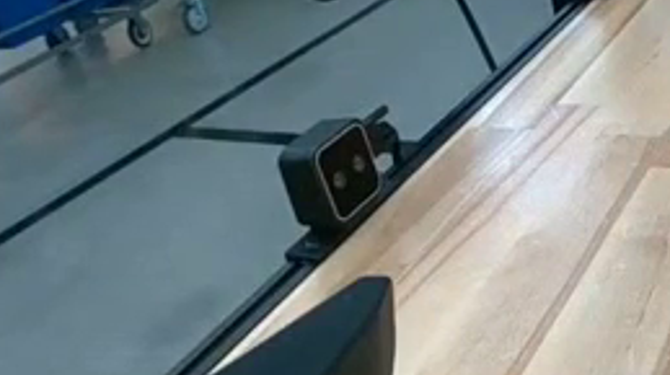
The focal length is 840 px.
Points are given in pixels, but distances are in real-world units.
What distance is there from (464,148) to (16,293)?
1.88m

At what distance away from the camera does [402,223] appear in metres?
0.46

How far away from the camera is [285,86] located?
297.1cm

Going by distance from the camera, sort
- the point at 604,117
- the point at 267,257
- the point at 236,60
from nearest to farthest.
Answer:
the point at 604,117 < the point at 267,257 < the point at 236,60

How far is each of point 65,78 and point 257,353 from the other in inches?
152.80

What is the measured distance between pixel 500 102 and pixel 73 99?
123.46 inches

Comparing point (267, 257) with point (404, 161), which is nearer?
point (404, 161)

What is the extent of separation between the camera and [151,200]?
2440 millimetres

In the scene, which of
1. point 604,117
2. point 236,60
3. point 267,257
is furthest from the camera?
point 236,60

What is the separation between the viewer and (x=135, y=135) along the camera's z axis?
2.95 metres

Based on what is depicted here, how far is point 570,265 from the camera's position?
382 mm

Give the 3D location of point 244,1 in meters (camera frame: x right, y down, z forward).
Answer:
(-0.413, -0.909, 4.255)

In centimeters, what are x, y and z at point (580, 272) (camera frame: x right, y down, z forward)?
(11.3, 4.0, 37.3)

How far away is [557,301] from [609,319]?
0.094 ft

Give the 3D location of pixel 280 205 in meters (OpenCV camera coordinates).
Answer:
(-0.124, 0.046, 2.202)

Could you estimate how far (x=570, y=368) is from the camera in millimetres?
323

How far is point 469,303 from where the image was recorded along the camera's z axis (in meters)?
0.38

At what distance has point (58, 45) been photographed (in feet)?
12.52

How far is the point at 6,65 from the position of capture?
156.29 inches

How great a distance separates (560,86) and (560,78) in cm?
1.6

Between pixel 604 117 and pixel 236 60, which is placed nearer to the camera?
pixel 604 117

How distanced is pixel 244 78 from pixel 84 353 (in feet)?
4.98
